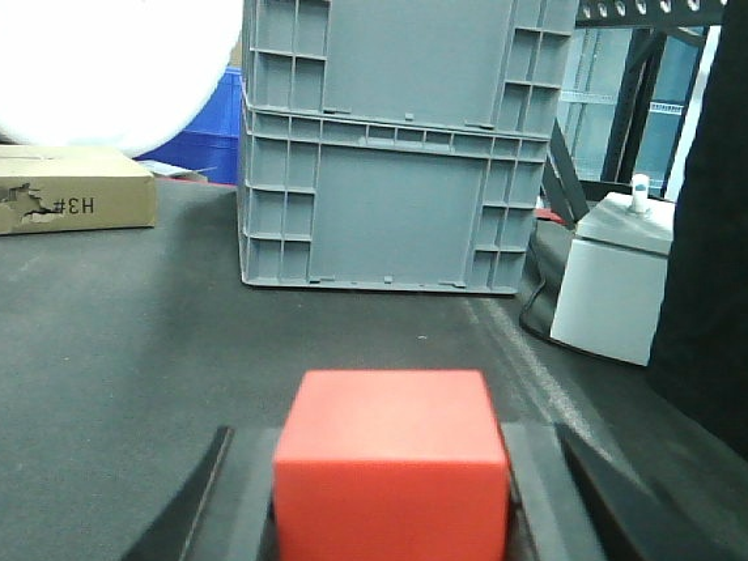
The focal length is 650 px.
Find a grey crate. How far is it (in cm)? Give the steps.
Position in the image: (386, 195)
Edges: (380, 288), (396, 125)
Apparent size = sqrt((396 - 380)**2 + (288 - 125)**2) = 164 px
True size ~ 21.7 cm
Depth = focal length * true size / apparent size = 650 * 21.7 / 164 = 86.0 cm
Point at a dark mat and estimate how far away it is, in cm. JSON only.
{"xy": [122, 365], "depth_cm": 62.6}
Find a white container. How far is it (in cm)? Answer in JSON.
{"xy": [612, 280], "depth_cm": 73.4}
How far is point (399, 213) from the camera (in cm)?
85.8
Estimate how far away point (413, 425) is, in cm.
9.4
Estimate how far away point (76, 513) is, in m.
0.432
